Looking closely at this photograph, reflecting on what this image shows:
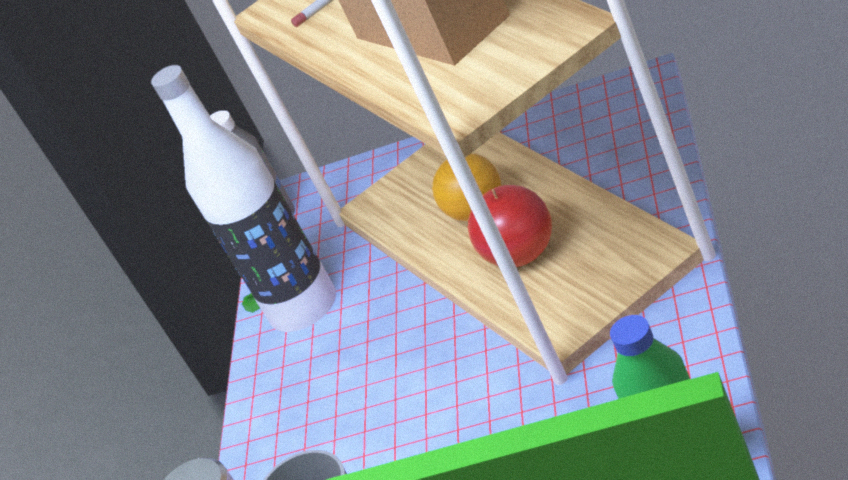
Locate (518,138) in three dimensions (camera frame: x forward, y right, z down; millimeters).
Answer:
(1705, 101, -108)

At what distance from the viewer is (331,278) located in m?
1.647

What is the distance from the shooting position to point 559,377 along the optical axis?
55.18 inches

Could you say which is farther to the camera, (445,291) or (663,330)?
(445,291)

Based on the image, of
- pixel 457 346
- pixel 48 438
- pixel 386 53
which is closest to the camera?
pixel 386 53

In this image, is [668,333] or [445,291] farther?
[445,291]

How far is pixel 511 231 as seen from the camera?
58.02 inches

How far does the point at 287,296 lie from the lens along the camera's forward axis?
1.576m

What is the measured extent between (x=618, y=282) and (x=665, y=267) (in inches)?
1.75

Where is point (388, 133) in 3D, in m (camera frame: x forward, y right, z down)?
(3.271, -0.073, -0.218)

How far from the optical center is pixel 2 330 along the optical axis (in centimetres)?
327.1

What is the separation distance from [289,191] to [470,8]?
522 mm

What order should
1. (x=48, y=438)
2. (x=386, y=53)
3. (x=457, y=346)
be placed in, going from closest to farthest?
(x=386, y=53)
(x=457, y=346)
(x=48, y=438)

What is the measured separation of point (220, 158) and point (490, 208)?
25.6 cm

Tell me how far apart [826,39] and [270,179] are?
170.5 centimetres

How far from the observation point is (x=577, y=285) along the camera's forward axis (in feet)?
4.826

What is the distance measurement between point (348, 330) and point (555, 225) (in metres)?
0.228

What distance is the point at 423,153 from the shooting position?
1723 millimetres

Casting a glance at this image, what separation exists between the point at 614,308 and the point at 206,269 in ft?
5.124

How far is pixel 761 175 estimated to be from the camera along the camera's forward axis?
273.8 centimetres

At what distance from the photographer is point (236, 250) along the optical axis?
154.1cm

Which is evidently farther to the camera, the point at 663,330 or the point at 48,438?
the point at 48,438

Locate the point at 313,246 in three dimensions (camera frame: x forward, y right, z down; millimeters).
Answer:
(1701, -118, 7)
